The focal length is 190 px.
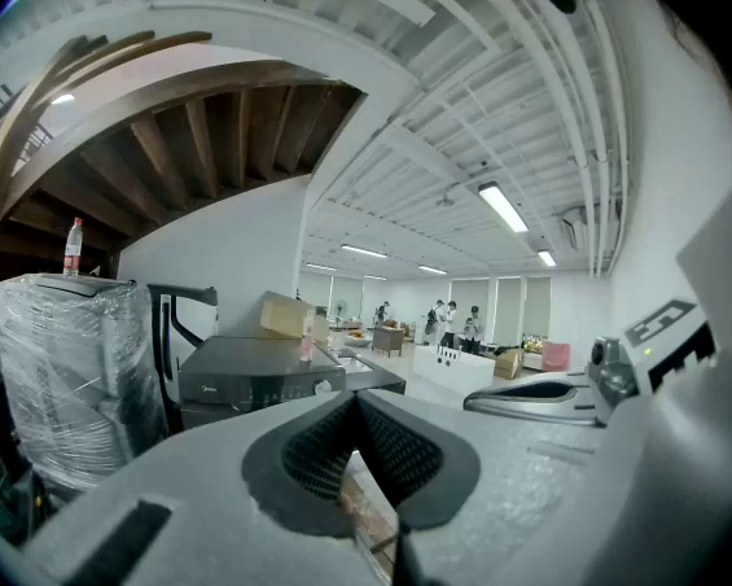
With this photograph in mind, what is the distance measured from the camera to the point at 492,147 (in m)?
1.370

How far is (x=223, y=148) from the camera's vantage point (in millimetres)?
987

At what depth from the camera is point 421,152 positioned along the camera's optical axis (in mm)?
1477

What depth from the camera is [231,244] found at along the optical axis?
5.300 ft

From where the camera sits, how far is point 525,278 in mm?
4652

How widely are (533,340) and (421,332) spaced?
10.097 ft

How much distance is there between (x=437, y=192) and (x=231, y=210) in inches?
94.44

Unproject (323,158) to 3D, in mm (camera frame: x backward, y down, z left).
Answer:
(-1590, -1254, 384)

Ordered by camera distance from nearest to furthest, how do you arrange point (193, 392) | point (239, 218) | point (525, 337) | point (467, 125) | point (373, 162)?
1. point (193, 392)
2. point (467, 125)
3. point (239, 218)
4. point (373, 162)
5. point (525, 337)

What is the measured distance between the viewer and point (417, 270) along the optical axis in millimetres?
5522

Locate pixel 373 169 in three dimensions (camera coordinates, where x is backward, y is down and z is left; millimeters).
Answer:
(-2014, -1407, -101)

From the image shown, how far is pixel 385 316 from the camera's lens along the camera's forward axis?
6.096 meters

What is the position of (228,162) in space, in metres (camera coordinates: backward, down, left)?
(-1.156, -1.028, 1.057)

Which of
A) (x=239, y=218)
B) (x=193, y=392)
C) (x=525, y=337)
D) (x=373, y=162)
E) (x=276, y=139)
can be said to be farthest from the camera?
(x=525, y=337)

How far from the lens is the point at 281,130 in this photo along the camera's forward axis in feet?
3.592

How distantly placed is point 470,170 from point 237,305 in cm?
279.9

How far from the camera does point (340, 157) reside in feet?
5.039

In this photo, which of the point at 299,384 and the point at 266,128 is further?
the point at 266,128

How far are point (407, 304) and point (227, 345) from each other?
5527mm

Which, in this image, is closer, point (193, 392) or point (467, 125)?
point (193, 392)

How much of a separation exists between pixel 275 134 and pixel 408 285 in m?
5.480

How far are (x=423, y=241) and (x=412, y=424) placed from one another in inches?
166.66

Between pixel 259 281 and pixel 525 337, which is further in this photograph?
pixel 525 337
